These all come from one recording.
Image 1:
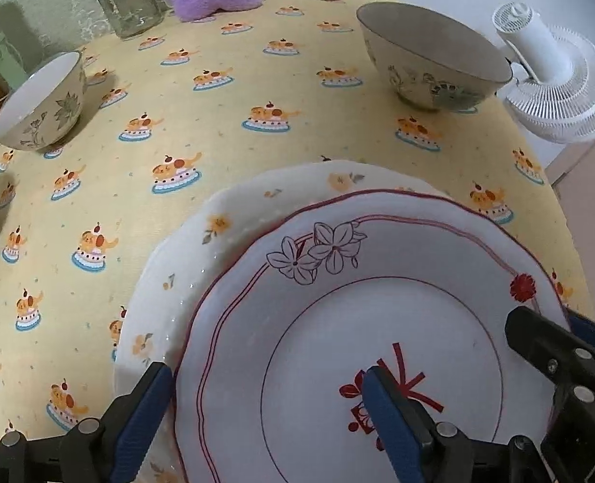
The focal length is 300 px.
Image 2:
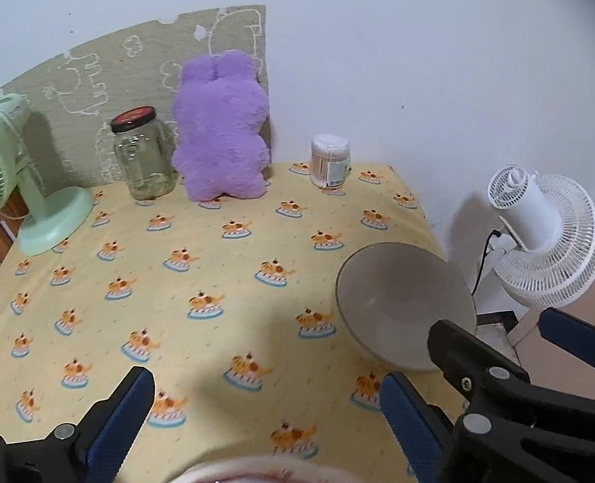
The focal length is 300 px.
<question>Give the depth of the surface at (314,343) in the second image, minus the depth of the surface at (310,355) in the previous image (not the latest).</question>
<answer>15.0 centimeters.</answer>
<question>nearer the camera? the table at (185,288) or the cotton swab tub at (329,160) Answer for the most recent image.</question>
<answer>The table.</answer>
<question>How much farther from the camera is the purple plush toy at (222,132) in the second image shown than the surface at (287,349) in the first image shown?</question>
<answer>24.7 centimeters.</answer>
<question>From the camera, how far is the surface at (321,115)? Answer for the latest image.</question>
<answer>Approx. 46.8 centimeters.</answer>
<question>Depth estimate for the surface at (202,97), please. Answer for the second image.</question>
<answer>Approx. 35.3 centimeters.</answer>
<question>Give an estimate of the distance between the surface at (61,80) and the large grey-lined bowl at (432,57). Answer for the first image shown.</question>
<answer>Approx. 28.3 centimeters.</answer>
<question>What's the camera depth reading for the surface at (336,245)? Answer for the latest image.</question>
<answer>Approx. 36.2 centimeters.</answer>
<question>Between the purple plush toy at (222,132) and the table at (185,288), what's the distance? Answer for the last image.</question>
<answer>Approx. 20.7 centimeters.</answer>
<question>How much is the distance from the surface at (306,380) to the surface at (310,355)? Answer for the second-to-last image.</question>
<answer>Approx. 1.0 centimeters.</answer>
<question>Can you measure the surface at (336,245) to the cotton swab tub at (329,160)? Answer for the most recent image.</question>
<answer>Approx. 13.5 centimeters.</answer>
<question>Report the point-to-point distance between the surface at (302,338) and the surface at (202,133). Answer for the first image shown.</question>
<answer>Approx. 17.4 centimeters.</answer>
